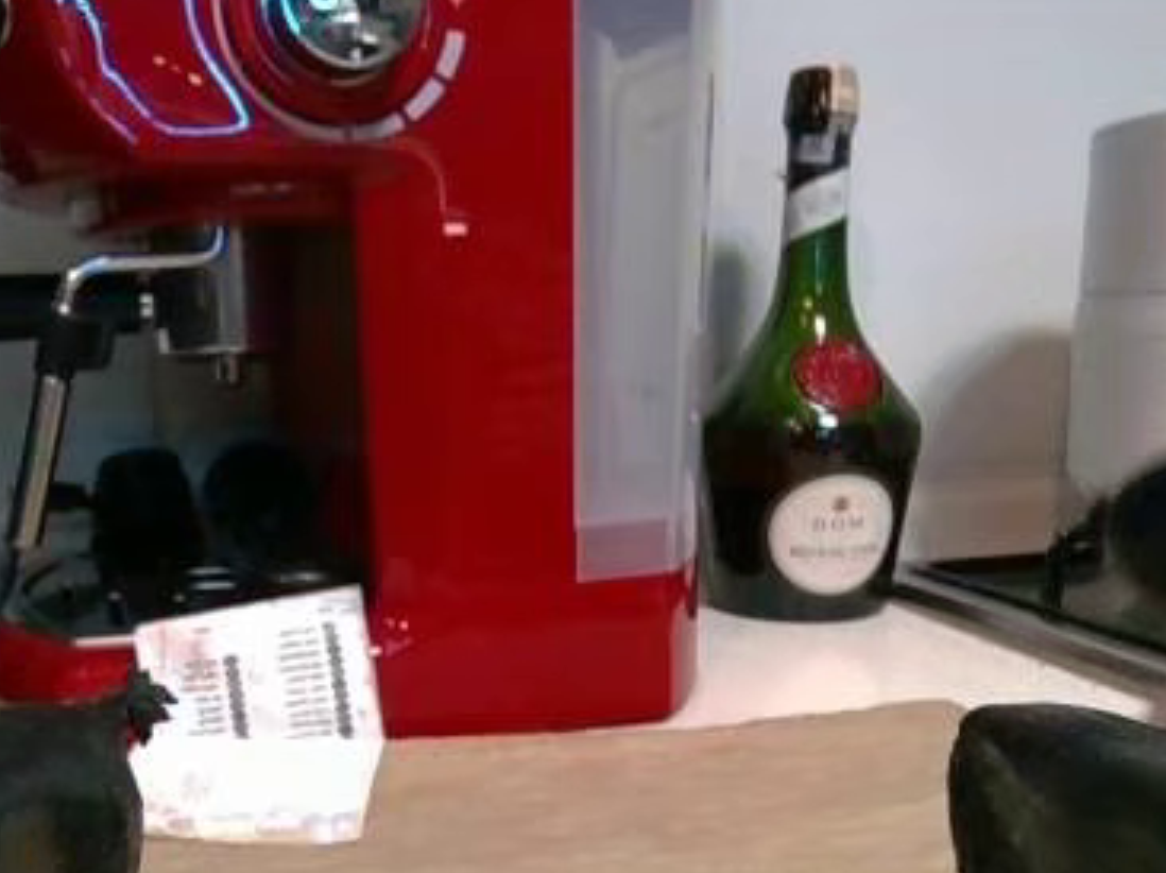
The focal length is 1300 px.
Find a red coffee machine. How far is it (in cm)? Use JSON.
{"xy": [358, 106], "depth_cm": 37.8}
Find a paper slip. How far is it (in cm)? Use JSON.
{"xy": [266, 750], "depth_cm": 39.2}
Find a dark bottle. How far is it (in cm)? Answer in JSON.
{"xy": [810, 441], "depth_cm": 55.6}
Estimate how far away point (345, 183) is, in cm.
39.2
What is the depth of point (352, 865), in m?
0.33
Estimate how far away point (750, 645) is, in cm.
54.6
